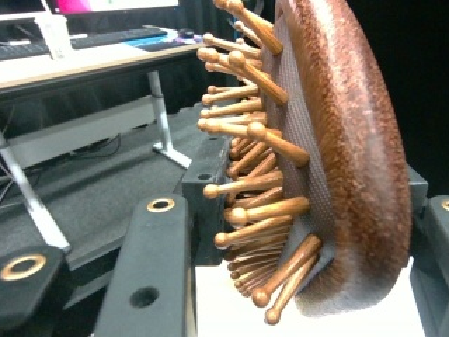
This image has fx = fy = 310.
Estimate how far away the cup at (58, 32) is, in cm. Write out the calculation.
True size ≈ 8.1 cm
Edges: (45, 39), (68, 29)
Size in the image = √((68 − 45)² + (39 − 29)²) = 25 px
Depth = focal length × true size ÷ size in the image = 310 × 8.1 ÷ 25 = 100.4 cm
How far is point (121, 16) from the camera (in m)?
1.500
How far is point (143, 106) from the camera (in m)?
1.705
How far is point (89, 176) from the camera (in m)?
1.743
